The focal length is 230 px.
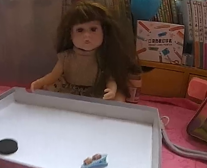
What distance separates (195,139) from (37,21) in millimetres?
464

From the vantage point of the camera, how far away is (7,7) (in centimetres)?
56.7

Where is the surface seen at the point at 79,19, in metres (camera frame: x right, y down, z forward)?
(-0.045, -0.130, 0.449)

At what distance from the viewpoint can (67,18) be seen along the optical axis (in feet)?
1.51

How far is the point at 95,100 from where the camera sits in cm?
44.7

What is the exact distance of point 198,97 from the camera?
1.372 feet

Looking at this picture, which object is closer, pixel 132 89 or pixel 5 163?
pixel 5 163

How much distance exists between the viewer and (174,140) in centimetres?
39.1

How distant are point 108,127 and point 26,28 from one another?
1.154ft

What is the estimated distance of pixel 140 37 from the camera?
0.55m

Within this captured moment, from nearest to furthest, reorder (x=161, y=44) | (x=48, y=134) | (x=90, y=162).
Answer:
(x=90, y=162) → (x=48, y=134) → (x=161, y=44)

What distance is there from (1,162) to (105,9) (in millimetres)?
342

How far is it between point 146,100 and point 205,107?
0.20 metres

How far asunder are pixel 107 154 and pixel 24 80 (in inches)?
14.17

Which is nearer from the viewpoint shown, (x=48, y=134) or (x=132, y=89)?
(x=48, y=134)

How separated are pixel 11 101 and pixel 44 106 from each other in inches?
2.92

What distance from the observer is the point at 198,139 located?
39.7 centimetres

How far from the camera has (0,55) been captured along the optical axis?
0.59 meters

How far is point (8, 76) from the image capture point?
0.59 metres

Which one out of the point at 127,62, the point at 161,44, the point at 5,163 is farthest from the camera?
the point at 161,44

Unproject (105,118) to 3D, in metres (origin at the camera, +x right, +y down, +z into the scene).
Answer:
(0.005, 0.066, 0.439)

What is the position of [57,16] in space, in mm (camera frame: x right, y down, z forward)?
(-112, -174, 564)
